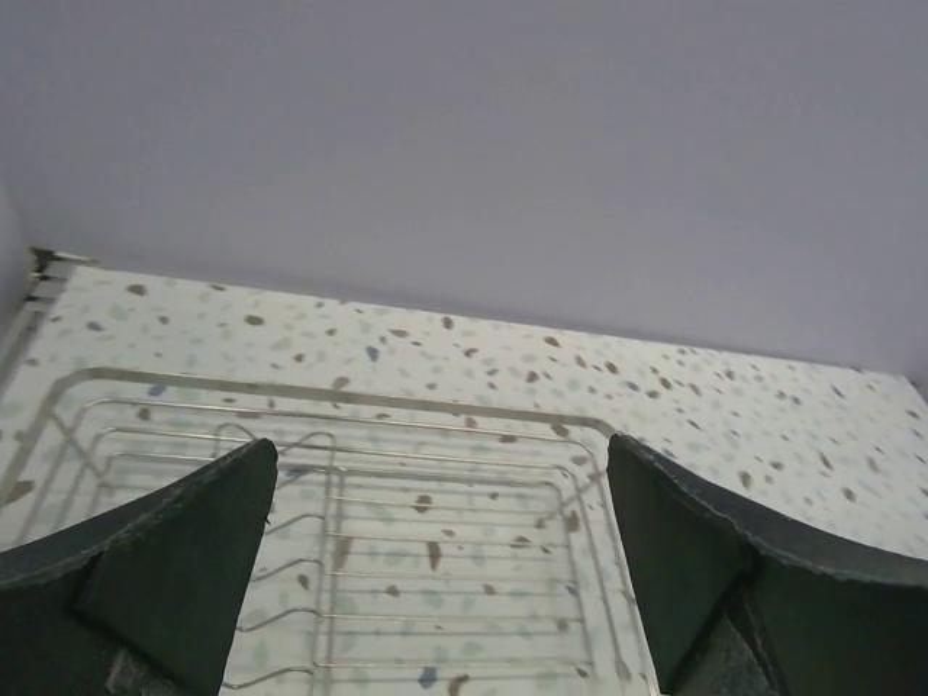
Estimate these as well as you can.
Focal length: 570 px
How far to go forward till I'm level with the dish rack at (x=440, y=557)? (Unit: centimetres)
10.2 cm
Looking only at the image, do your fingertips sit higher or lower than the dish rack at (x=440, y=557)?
higher
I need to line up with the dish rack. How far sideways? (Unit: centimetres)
left: 1.8 cm
